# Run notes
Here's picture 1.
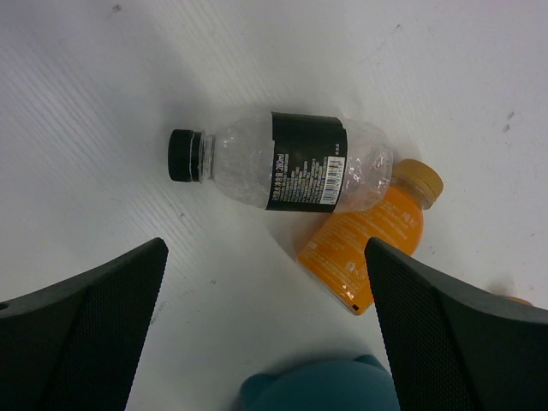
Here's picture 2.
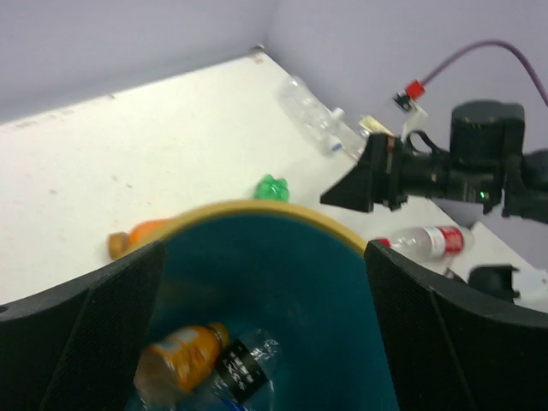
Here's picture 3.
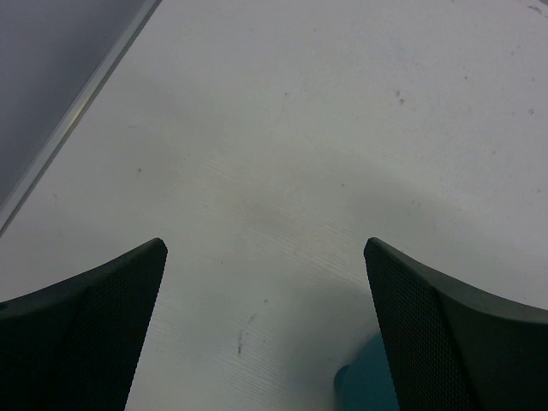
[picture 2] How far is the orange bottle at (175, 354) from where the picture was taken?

around 14.1 inches

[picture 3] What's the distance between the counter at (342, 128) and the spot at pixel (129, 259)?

around 12.5 inches

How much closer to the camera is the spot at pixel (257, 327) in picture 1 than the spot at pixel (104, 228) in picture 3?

1.9 inches

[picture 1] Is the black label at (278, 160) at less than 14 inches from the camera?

yes

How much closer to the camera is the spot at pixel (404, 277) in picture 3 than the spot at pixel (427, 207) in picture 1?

5.8 inches

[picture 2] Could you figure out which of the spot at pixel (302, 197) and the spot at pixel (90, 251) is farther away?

the spot at pixel (302, 197)

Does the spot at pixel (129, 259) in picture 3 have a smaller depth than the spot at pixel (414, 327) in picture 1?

no

